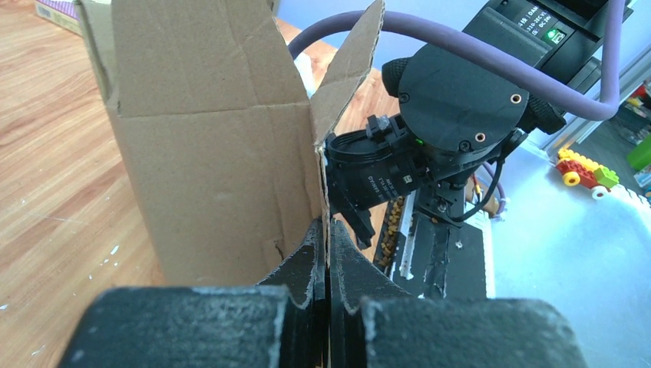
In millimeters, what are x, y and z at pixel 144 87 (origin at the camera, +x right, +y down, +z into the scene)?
(-74, -39, 130)

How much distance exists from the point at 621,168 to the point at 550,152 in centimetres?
352.7

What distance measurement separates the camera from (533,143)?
0.724 m

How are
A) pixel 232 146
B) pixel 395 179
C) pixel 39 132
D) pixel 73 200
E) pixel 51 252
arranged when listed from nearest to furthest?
1. pixel 232 146
2. pixel 395 179
3. pixel 51 252
4. pixel 73 200
5. pixel 39 132

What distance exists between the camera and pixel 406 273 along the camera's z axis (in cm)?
36.1

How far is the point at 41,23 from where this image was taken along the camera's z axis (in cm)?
41.5

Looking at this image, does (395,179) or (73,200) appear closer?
(395,179)

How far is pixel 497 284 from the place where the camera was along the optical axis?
396 millimetres

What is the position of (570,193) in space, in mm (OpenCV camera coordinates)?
(460, 12, 633)

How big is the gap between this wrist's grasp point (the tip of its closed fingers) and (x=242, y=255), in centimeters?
6.2

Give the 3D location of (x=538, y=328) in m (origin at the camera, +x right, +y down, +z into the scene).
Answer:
(0.020, 0.014, 0.032)

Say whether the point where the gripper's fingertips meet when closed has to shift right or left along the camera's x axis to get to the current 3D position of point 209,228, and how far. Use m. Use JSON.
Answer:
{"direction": "left", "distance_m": 0.062}

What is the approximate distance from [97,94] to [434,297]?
0.434 metres

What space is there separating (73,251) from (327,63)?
1.678ft

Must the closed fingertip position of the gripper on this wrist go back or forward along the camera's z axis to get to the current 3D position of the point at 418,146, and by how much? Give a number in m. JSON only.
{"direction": "forward", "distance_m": 0.061}

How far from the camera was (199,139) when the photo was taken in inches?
5.66

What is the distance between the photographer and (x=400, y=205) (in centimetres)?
45.5

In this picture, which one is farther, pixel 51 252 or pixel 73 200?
pixel 73 200

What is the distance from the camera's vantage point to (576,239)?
530 mm

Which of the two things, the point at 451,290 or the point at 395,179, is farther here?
the point at 451,290

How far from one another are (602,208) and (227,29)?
2.532ft

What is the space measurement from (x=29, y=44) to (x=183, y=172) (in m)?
0.400

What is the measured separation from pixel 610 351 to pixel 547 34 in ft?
1.334

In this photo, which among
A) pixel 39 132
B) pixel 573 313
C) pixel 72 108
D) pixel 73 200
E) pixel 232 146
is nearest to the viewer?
pixel 232 146

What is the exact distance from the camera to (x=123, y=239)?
274mm

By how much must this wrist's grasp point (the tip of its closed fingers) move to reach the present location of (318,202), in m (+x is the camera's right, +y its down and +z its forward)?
(-0.005, -0.010, 0.005)

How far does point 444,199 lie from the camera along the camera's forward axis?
45.7cm
